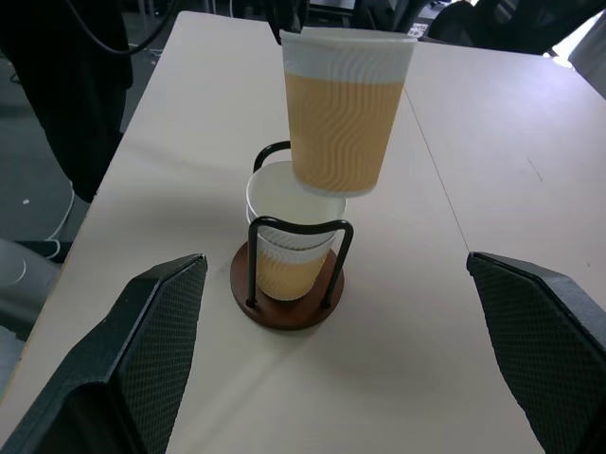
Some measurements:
Q1. Camera distance of the spot at pixel (353, 316)? Round it. Tell me briefly.
A1. Somewhere near 13 in.

Q2. What is the distance between the camera and the spot at pixel (158, 184)? Round it. Tell me briefly.
A2. Roughly 16 in.

Q3. Need the farther of the spot at pixel (342, 66) and the spot at pixel (261, 259) from the camera. Tell me briefly.
A3. The spot at pixel (261, 259) sits farther back.

Q4. how far away is the spot at pixel (270, 360) from the camera in this shot
Round it. Tell me briefly.
A4. The spot at pixel (270, 360) sits about 12 in away.

Q5. Report the point-to-point distance between the spot at pixel (270, 360) and the spot at pixel (434, 230). Round it. Tell me briefly.
A5. I'd say 9 in.

Q6. For this photo, is the spot at pixel (392, 65) or the spot at pixel (434, 230) closer to the camera? Tell me briefly.
A6. Going with the spot at pixel (392, 65).

